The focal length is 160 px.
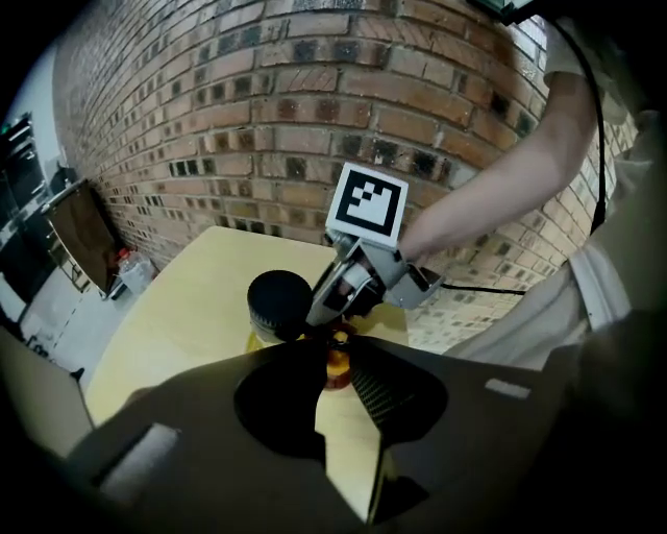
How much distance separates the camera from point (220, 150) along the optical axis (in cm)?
28.7

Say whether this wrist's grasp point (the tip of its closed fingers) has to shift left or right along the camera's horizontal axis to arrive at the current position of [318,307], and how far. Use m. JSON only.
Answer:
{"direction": "left", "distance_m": 0.026}

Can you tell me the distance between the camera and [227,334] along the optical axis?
0.232 m

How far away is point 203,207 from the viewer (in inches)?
16.16

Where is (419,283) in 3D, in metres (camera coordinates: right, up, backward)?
(0.099, -0.024, -0.172)

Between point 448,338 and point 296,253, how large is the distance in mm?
972

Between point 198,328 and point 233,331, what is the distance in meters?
0.075

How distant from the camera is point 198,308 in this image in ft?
0.819

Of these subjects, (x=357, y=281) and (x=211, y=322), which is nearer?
(x=357, y=281)

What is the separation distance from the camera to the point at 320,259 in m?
0.401

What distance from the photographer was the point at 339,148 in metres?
0.269

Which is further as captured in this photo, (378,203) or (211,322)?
(211,322)

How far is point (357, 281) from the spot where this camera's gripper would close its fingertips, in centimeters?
6.1

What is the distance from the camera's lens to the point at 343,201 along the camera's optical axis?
0.131 m

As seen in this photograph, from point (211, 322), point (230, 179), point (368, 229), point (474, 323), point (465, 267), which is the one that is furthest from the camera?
point (474, 323)

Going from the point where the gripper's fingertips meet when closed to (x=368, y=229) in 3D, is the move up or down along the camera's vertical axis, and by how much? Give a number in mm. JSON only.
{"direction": "up", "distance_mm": 82}

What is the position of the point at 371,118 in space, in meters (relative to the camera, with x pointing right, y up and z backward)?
(0.065, 0.262, -0.220)

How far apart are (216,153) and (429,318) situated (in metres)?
0.965

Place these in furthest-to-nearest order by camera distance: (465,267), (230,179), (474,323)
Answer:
(474,323)
(465,267)
(230,179)

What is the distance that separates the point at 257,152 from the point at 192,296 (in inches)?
13.69

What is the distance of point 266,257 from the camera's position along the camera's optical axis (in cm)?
37.8

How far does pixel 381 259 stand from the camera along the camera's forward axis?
139 millimetres

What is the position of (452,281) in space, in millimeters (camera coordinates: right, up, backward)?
(390, -60, -451)

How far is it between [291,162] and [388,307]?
14.93 inches

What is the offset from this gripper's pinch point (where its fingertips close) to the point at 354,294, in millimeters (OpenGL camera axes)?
(12, 20, -51)

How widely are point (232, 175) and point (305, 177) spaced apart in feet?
0.667

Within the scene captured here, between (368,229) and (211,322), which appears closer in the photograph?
(368,229)
